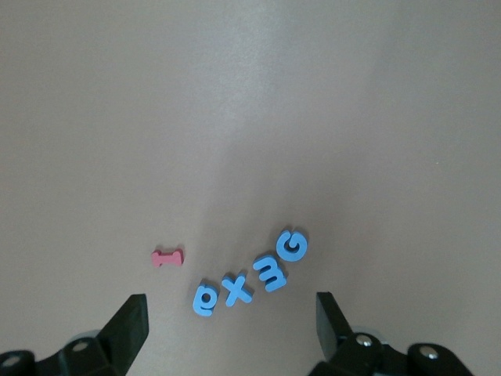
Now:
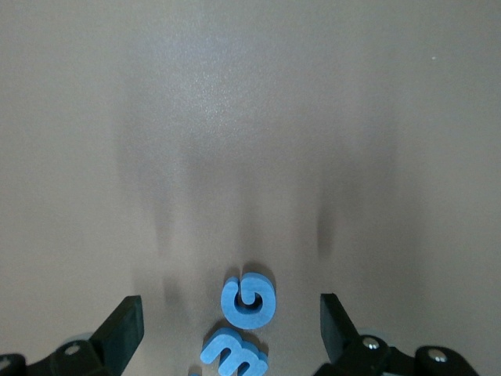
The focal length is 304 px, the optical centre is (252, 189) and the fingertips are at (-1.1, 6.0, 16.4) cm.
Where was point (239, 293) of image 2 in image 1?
[289, 240]
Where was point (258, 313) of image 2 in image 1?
[294, 254]
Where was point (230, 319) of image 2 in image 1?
[278, 251]
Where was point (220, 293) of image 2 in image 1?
[278, 236]
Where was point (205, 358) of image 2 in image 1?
[255, 266]
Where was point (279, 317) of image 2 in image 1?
[302, 260]
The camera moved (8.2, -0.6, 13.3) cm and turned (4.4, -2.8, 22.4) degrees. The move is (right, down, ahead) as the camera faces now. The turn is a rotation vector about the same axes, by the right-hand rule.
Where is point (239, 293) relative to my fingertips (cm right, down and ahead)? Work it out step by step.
Same point in image 1: (289, 240)
Lens distortion: small
Corrected for the turn = (289, 240) rotated by (-4.4, 2.8, -22.4) degrees = (326, 243)
Shift in x = 326 − 239 = 87 px
Pixels from centre = 326 − 252 = 74 px
Depth = (focal length × move right − pixels from centre × move ahead) / shift = (304 × 8.2 − 74 × 13.3) / 87 = (2492.8 − 984.2) / 87 = 1508.6 / 87 = 17.3 cm
Right of the camera = (x − centre x) × depth / focal length = (239 − 252) × 17.3 / 304 = -0.7 cm
Down from the camera = (y − centre y) × depth / focal length = (293 − 189) × 17.3 / 304 = 5.9 cm
Offset = (right, down, depth) − fingertips = (-0.7, 5.9, 17.3) − (-1.1, 6.0, 16.4) = (0.4, -0.1, 0.9) cm
Between the fingers? maybe
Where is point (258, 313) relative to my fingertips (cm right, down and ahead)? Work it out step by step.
Same point in image 1: (294, 254)
Lens distortion: small
Corrected for the turn = (294, 254) rotated by (-4.4, 2.8, -22.4) degrees = (337, 254)
Shift in x = 337 − 258 = 79 px
Pixels from centre = 337 − 252 = 85 px
Depth = (focal length × move right − pixels from centre × move ahead) / shift = (304 × 8.2 − 85 × 13.3) / 79 = (2492.8 − 1130.5) / 79 = 1362.3 / 79 = 17.2 cm
Right of the camera = (x − centre x) × depth / focal length = (258 − 252) × 17.2 / 304 = 0.3 cm
Down from the camera = (y − centre y) × depth / focal length = (313 − 189) × 17.2 / 304 = 7.0 cm
Offset = (right, down, depth) − fingertips = (0.3, 7.0, 17.2) − (-1.1, 6.0, 16.4) = (1.4, 1.0, 0.8) cm
Between the fingers? maybe
